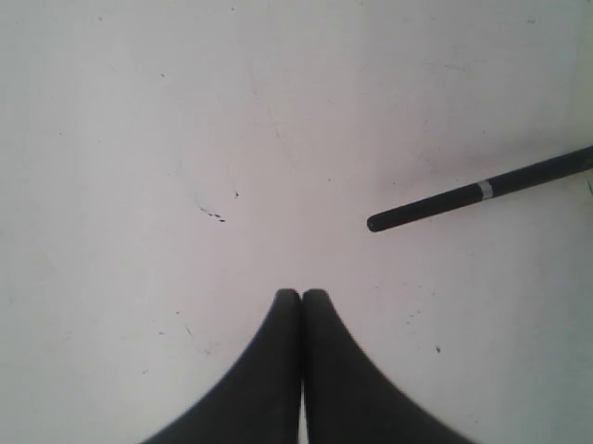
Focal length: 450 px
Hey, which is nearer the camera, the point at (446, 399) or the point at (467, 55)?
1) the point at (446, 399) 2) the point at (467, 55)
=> 2)
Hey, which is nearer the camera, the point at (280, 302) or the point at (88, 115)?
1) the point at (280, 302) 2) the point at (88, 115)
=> 1)
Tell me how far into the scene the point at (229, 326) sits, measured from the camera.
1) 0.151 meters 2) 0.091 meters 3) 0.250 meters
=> 3)
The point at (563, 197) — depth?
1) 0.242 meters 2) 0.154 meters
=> 1)
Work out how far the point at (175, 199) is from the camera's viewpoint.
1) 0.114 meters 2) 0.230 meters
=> 2)
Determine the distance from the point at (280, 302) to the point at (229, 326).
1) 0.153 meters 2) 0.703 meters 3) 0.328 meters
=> 1)
